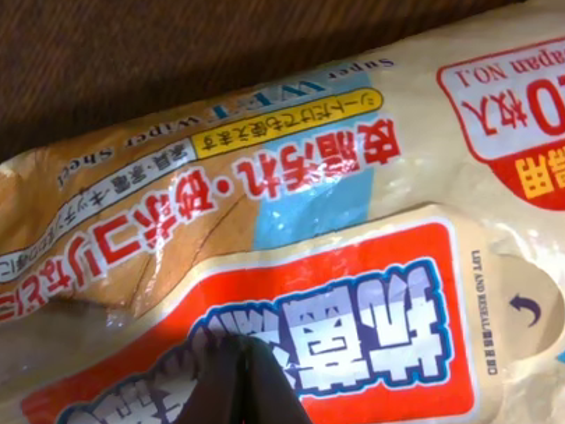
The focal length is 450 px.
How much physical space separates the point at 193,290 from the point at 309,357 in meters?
0.028

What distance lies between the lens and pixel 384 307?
0.095 metres

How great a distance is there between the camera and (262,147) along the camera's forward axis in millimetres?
89

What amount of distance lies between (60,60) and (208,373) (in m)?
0.084

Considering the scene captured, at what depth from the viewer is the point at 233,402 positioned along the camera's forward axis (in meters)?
0.069

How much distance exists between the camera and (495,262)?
0.327 feet

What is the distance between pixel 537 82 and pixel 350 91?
4.0cm

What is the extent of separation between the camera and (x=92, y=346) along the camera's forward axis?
91mm

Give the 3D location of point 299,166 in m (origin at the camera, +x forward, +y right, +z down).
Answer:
(0.089, 0.003, -0.009)

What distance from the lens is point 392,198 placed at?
0.093 m

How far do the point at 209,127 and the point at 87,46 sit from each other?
4.4 cm

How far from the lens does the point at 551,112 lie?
99 millimetres

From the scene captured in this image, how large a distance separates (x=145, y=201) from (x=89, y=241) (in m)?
0.014

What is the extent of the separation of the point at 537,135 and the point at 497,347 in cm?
4.6

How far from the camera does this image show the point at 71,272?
0.295 ft

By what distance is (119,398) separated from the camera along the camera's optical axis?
0.091 m

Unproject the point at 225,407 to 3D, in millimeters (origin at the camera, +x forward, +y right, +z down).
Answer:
(66, -8, 29)

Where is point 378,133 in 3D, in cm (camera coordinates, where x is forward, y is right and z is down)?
(9.1, 1.9, -1.6)
